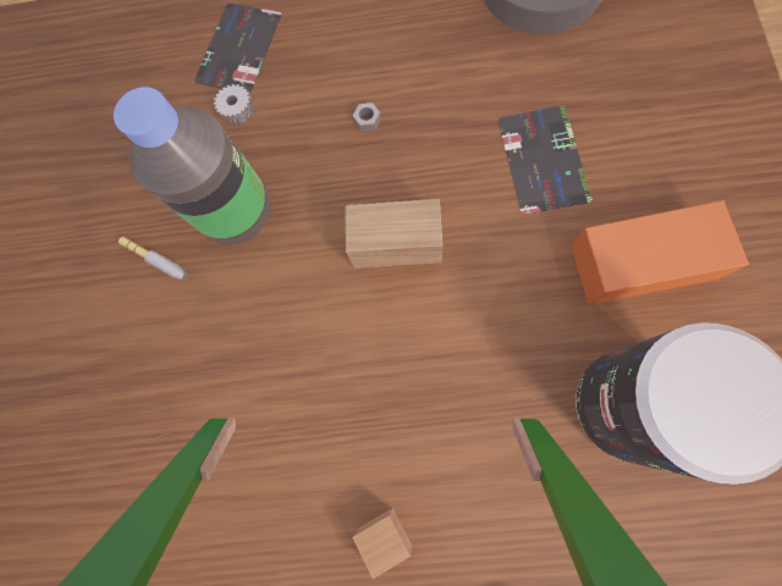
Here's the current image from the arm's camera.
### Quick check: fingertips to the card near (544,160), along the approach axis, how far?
25.1 centimeters.

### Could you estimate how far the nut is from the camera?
39.9 centimeters.

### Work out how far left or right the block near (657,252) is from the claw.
18.0 centimeters to the right.

